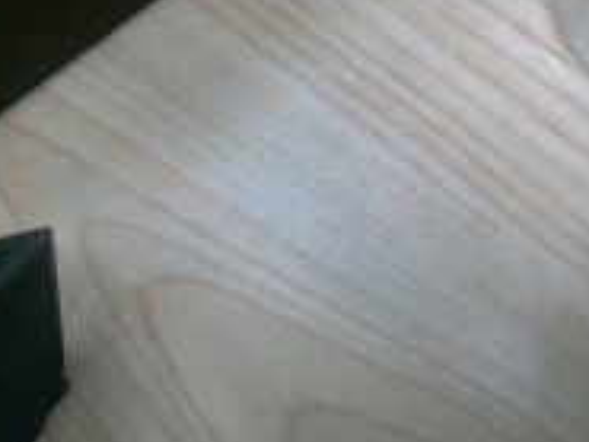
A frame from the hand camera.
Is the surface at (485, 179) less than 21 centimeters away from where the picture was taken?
yes
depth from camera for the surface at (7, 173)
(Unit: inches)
around 4.5 inches
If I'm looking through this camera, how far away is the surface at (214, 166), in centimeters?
around 11.6 centimeters
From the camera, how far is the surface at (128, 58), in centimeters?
around 12.7 centimeters
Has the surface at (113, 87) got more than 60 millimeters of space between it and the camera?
yes
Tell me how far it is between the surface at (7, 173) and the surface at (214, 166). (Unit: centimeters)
around 3.5 centimeters
